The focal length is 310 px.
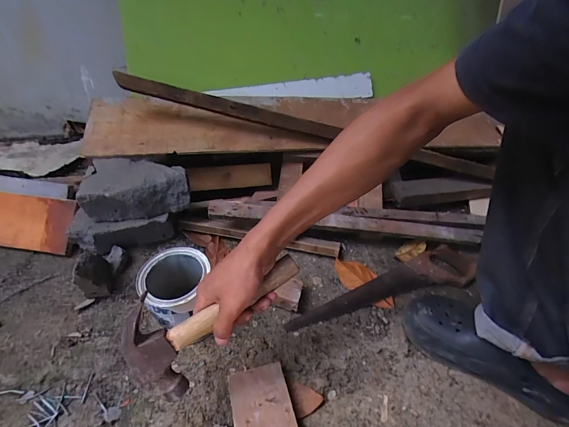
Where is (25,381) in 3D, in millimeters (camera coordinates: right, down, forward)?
(-401, 260, 487)

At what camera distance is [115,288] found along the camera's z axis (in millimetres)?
606

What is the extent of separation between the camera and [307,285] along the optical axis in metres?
0.642

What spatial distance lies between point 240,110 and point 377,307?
1.609ft

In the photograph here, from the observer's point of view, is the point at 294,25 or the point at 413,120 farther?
the point at 294,25

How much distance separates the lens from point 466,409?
484mm

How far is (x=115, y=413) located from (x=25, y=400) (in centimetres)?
13.9

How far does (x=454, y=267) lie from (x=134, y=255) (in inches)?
26.74

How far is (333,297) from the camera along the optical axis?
24.28 inches

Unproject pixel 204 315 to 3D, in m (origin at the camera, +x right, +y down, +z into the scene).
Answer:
(-0.094, 0.120, 0.370)

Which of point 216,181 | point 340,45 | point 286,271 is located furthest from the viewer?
point 340,45

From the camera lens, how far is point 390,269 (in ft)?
2.161

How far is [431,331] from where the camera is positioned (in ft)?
1.705

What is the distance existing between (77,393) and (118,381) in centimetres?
5.7

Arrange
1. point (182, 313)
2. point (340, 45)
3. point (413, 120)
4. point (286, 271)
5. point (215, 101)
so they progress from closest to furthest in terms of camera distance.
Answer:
1. point (413, 120)
2. point (286, 271)
3. point (182, 313)
4. point (215, 101)
5. point (340, 45)

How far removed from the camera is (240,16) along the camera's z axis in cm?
82.5

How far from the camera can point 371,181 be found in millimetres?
373

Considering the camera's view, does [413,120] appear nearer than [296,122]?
Yes

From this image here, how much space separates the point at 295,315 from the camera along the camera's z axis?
0.586 meters

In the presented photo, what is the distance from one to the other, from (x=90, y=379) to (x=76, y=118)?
2.413ft

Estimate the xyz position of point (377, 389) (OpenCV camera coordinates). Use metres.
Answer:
(0.151, 0.287, 0.512)

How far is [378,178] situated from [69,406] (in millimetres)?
552
